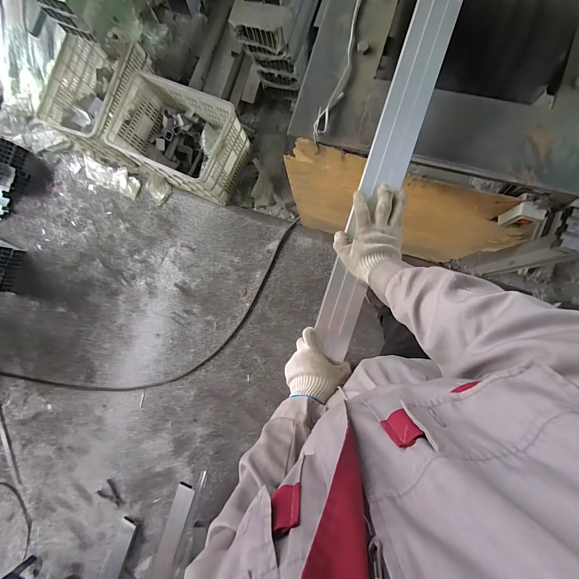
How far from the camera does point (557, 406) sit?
190 mm

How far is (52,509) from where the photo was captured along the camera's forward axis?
4.921 ft

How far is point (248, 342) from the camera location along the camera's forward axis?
4.657 feet

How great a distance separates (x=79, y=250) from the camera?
60.37 inches

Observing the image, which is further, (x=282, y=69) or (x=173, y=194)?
(x=173, y=194)

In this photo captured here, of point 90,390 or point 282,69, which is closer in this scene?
point 282,69

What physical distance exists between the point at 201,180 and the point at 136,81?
0.58 metres

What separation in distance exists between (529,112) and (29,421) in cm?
232.4

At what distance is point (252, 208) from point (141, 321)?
801mm

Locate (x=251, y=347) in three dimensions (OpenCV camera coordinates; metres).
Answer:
(-0.185, 0.280, 1.419)

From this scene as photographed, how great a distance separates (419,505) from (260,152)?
1502 mm

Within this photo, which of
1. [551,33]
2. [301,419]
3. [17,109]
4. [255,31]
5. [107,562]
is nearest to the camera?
[301,419]

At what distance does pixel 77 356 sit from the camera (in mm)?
1501

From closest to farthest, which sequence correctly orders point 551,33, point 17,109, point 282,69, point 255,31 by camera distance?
point 551,33 → point 255,31 → point 282,69 → point 17,109

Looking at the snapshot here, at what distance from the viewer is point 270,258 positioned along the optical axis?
4.700 ft

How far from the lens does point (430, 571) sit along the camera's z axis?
15.0 centimetres

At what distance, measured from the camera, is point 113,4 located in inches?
37.80

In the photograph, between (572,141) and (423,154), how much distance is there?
0.28 metres

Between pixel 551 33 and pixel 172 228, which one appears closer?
pixel 551 33

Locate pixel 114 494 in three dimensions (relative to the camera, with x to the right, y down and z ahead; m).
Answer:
(-0.883, 1.031, 1.474)

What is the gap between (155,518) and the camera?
1413 mm

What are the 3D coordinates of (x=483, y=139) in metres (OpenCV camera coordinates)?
(0.392, -0.304, 0.592)

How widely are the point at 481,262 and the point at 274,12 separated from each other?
1.25 meters
